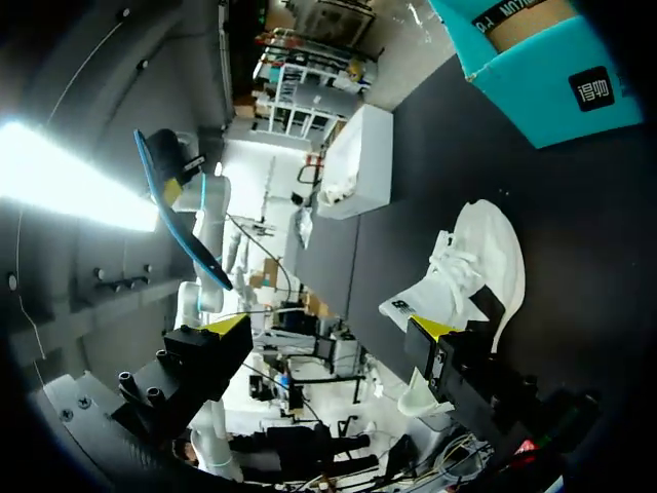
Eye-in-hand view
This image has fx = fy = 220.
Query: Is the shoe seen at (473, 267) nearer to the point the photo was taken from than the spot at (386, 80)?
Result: Yes.
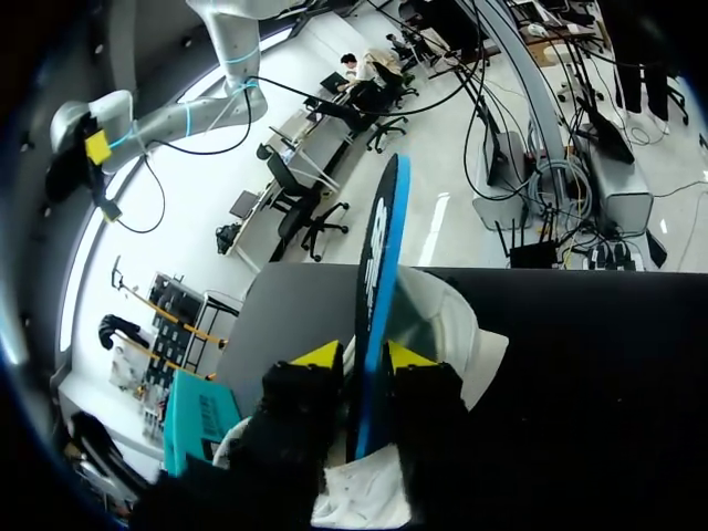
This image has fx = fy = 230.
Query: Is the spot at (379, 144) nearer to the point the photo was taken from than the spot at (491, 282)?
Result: No.
